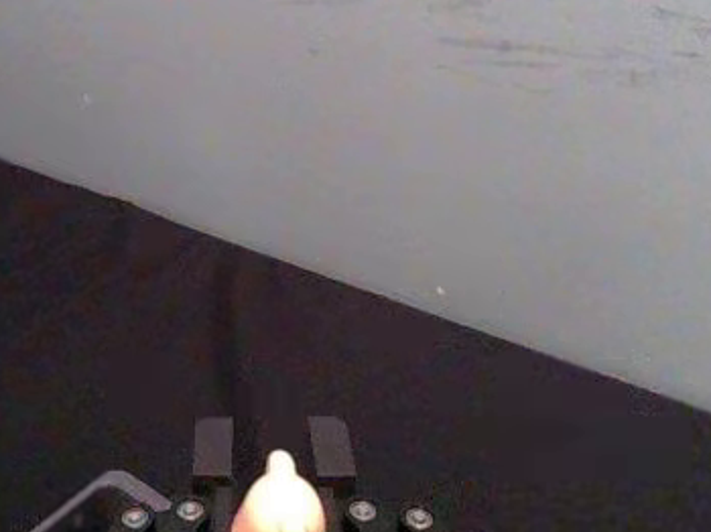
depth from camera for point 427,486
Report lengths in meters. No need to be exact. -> I'd estimate 0.37 meters.
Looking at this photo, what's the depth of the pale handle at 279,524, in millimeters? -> It's about 133 millimeters away.
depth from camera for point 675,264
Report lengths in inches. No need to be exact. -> I'd say 16 inches.
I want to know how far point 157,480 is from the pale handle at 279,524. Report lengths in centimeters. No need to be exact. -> I'd say 26 centimeters.
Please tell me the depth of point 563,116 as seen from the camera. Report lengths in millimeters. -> Estimated at 393 millimeters.
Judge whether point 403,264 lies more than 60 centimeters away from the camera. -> Nope
